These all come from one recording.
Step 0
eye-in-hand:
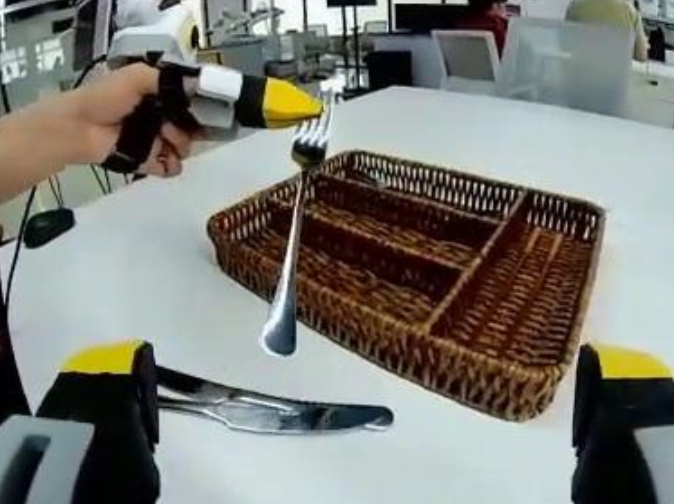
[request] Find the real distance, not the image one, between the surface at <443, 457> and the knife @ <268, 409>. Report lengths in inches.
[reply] 4.8
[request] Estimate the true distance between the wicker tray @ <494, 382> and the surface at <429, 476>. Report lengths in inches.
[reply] 2.8
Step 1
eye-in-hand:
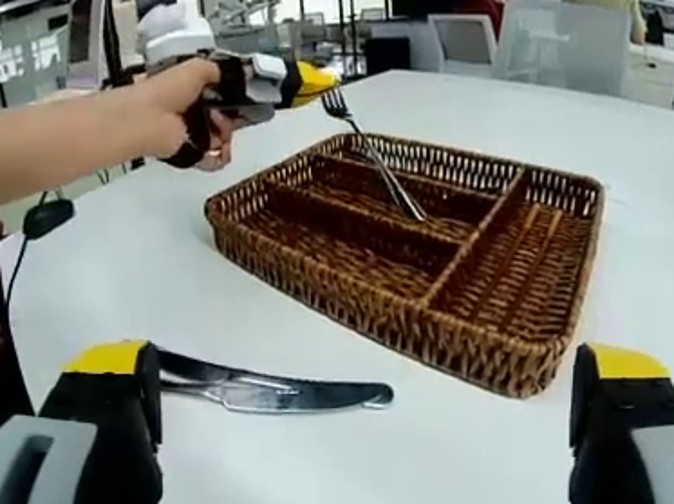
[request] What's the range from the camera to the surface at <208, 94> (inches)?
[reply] 11.6
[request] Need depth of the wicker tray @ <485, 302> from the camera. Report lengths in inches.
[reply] 11.5
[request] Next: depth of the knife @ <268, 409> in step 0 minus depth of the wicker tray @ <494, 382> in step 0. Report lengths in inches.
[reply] 1.4
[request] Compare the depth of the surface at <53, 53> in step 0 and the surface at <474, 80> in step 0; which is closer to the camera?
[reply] surface at <474, 80> in step 0
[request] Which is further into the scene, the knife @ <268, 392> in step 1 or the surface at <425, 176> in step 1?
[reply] surface at <425, 176> in step 1
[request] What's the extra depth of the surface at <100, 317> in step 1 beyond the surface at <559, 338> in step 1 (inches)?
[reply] 4.7
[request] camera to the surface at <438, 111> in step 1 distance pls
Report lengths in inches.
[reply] 28.9
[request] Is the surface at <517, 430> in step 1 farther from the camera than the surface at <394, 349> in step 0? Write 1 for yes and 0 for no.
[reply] 0
